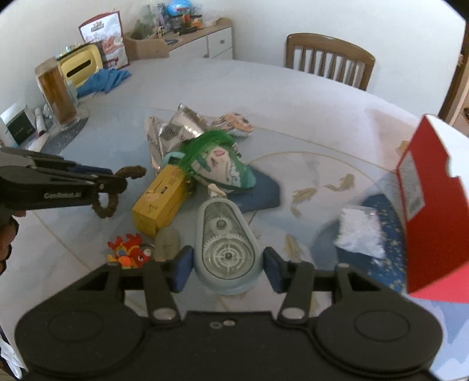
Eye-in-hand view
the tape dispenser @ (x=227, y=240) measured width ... 4.1 centimeters
